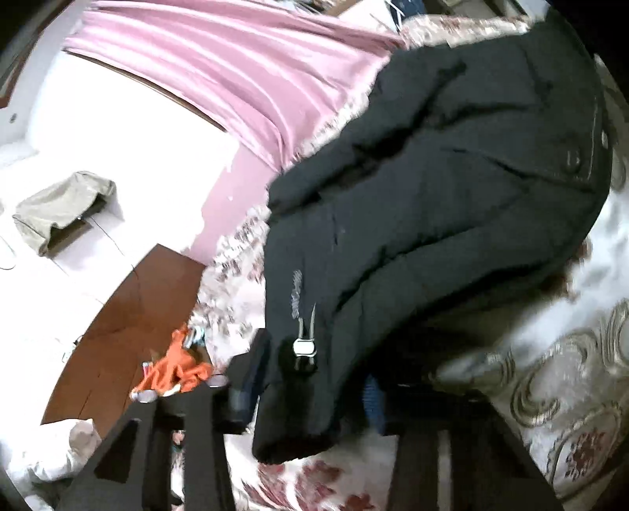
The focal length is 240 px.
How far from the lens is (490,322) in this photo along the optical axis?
3.49 inches

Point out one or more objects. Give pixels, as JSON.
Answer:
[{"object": "black coat", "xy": [432, 188]}]

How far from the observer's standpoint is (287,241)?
28.6 centimetres

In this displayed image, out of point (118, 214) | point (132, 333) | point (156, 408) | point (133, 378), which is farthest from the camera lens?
point (118, 214)

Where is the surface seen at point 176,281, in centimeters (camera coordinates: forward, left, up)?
(124.9, 77.4, -4.6)

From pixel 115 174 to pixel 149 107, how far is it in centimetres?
52.3

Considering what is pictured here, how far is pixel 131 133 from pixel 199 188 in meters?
0.665

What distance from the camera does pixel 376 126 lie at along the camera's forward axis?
0.281 meters

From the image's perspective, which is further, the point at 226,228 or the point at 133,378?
the point at 226,228

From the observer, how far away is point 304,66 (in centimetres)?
92.6

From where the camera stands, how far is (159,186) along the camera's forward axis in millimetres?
1277

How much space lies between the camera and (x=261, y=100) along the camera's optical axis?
1026 millimetres

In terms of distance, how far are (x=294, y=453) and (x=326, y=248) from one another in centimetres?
16.9

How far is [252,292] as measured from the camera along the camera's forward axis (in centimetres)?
35.2

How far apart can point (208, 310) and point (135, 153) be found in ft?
3.844

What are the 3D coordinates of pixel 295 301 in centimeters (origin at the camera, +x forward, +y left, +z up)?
(20.1, 1.3, -2.4)

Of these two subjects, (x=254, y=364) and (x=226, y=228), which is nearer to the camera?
(x=254, y=364)

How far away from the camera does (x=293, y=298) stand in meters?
0.205
